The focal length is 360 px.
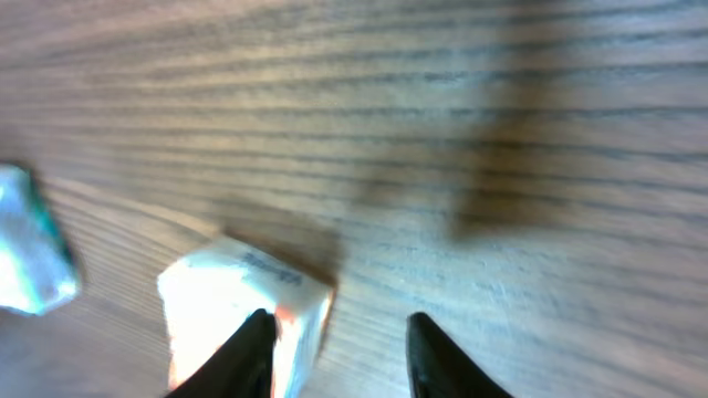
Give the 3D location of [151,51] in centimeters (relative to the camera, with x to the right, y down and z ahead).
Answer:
(-7.2, -5.3, 12.8)

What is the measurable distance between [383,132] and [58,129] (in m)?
0.157

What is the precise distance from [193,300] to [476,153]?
0.109 m

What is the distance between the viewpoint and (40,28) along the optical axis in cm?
14.4

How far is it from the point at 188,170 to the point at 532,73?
0.407 ft

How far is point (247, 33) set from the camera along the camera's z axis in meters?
0.112

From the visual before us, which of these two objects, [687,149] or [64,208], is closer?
[687,149]

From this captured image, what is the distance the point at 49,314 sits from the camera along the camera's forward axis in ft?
0.799

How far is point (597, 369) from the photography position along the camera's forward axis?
10.9cm

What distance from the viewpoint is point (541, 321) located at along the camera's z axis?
11.0 centimetres

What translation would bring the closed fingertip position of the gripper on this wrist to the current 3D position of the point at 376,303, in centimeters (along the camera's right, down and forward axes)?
(1.0, 0.4, 3.7)

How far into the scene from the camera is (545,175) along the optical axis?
0.310 ft

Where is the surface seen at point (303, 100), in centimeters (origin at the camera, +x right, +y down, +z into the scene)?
(-1.5, -3.1, 11.3)

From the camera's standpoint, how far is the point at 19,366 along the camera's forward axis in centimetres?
30.3

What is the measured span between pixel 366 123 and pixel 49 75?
5.73 inches

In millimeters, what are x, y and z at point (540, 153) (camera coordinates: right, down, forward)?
(49, -12, 93)

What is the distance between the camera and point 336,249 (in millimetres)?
129

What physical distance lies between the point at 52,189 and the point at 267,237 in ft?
0.431

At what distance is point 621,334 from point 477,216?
5.3 centimetres

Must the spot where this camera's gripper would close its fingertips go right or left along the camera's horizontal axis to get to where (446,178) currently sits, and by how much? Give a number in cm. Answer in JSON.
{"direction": "right", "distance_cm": 2.8}

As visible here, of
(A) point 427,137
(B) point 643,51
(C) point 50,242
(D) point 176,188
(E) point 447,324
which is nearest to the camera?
(B) point 643,51

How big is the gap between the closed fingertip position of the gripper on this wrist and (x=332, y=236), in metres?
0.040

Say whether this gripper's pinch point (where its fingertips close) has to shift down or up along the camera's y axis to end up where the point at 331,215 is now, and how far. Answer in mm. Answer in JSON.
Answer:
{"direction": "up", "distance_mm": 29}

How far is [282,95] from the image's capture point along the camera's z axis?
0.115 m

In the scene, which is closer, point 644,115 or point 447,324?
point 644,115

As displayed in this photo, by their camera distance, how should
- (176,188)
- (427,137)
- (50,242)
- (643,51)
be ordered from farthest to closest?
1. (50,242)
2. (176,188)
3. (427,137)
4. (643,51)

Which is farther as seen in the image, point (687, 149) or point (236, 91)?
point (236, 91)
